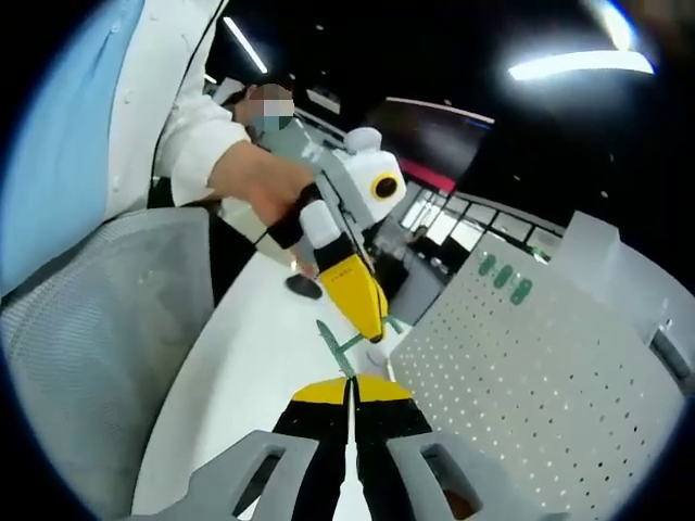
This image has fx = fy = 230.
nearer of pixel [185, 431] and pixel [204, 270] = pixel [185, 431]
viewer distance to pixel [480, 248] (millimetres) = 411
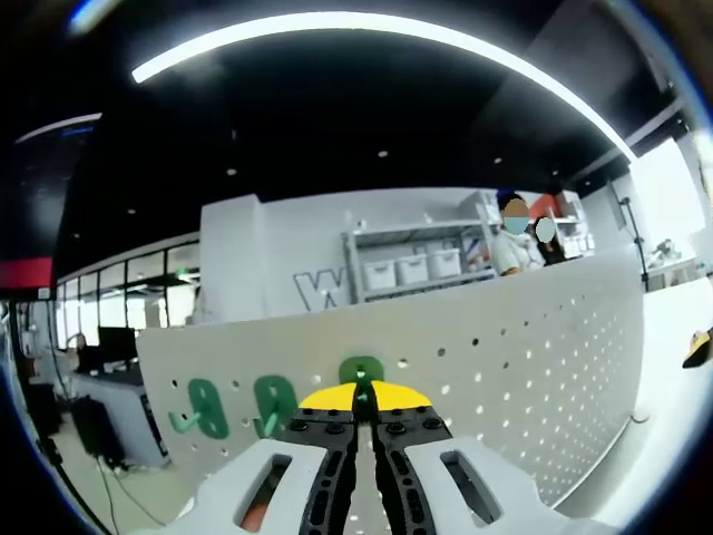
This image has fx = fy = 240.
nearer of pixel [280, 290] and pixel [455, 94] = pixel [455, 94]
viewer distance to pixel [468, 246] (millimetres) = 2845
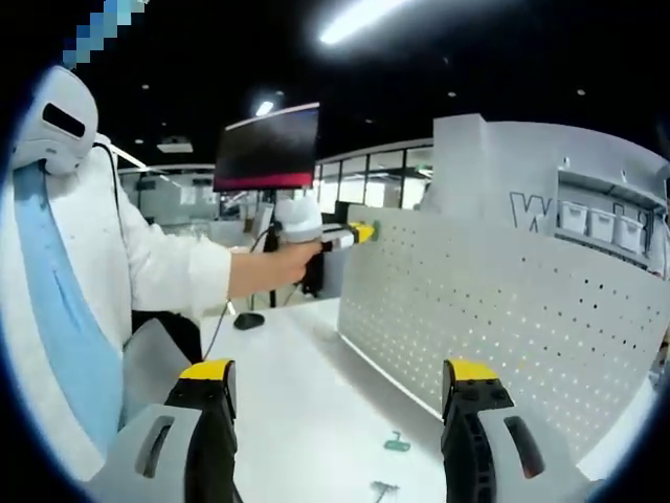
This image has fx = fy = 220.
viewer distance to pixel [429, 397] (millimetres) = 351
